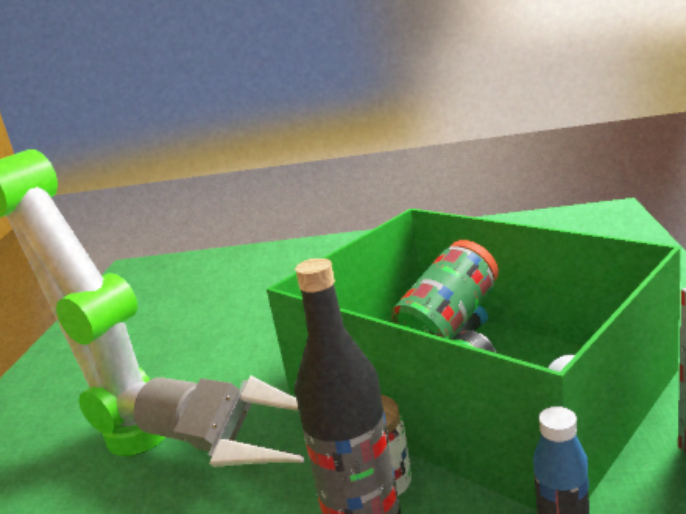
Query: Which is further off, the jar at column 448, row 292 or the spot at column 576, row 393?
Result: jar at column 448, row 292
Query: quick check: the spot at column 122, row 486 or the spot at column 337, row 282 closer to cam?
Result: spot at column 122, row 486
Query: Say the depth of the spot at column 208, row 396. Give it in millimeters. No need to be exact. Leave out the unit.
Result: 782
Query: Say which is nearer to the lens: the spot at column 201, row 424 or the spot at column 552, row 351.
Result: spot at column 201, row 424
